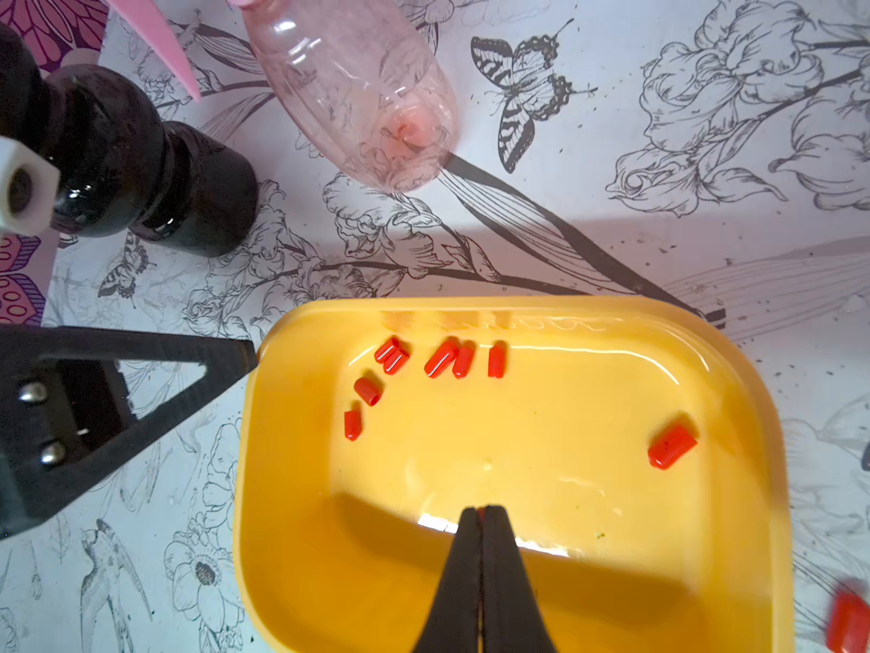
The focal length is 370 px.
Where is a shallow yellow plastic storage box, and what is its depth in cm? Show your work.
Pixel: (663, 570)
Edge pixels: (238, 475), (784, 475)
Size in the image = 784 - 238 = 546 px
Physical size ≈ 24.7 cm
Distance = focal length × physical size / size in the image = 370 × 24.7 / 546 = 16.7 cm
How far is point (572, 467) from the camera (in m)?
0.200
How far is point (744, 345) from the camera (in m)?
0.181
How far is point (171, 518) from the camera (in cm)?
31.0
